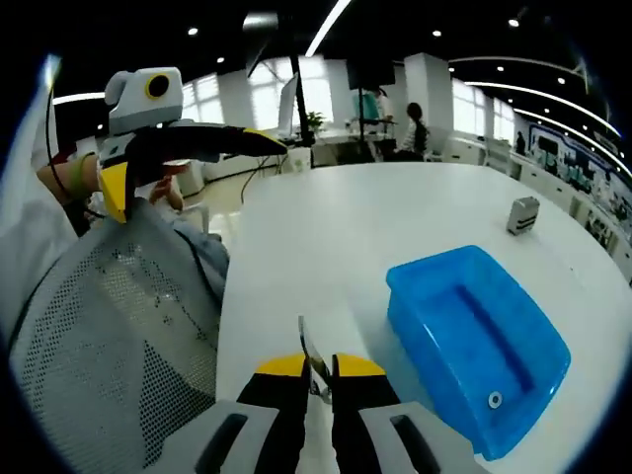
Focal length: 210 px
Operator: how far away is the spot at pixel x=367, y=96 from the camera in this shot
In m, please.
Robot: 1.417m
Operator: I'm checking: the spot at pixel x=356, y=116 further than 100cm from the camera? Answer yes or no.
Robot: yes
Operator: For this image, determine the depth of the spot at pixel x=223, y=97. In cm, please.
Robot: 291.3cm
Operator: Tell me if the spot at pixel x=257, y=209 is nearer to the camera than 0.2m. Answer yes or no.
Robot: no
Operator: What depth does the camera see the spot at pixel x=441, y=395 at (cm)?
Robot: 9.9cm
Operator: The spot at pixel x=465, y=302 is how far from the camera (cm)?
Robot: 17.7cm
